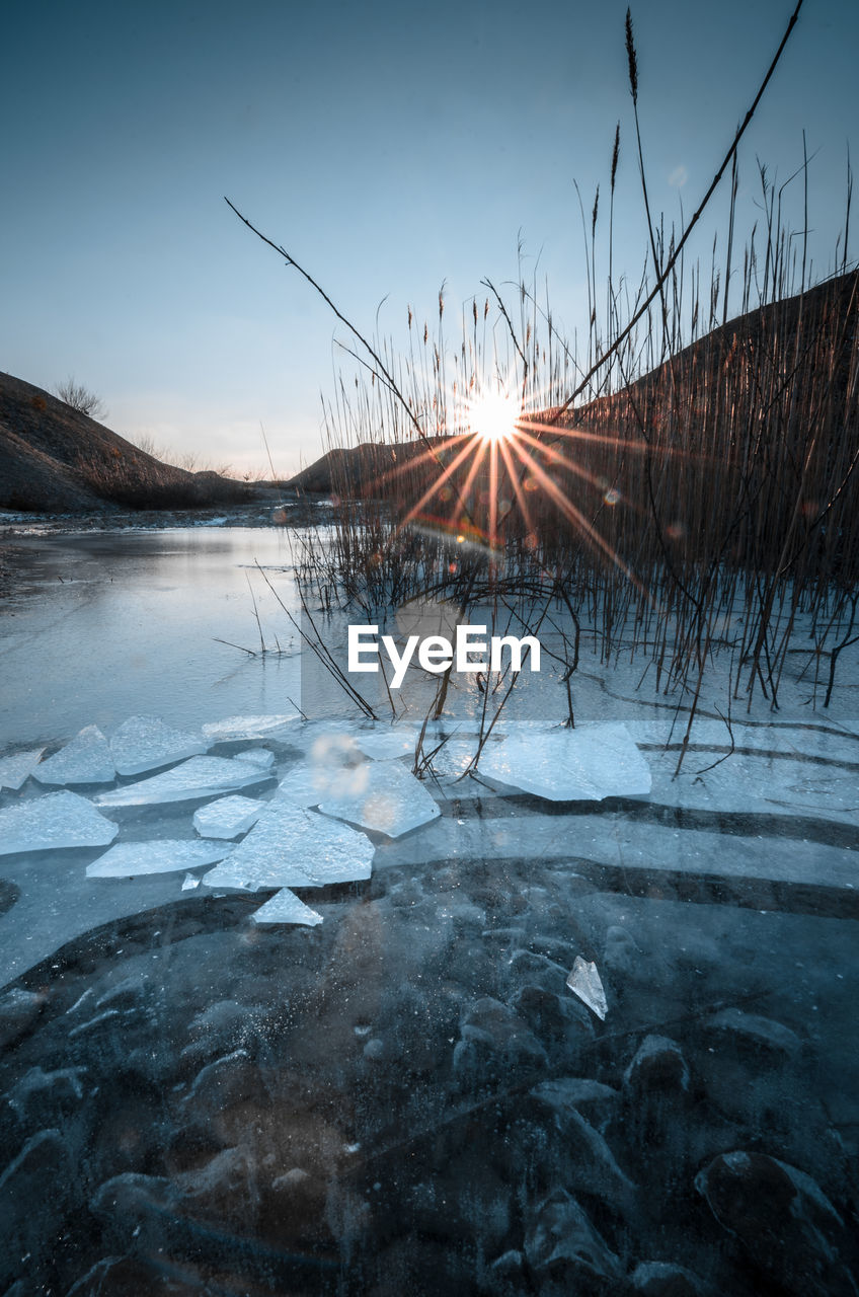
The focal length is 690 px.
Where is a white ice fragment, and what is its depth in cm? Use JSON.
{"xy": [185, 782], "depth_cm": 141.9}
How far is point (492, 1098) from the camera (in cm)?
83.6
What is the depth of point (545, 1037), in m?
0.90
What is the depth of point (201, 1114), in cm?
82.7
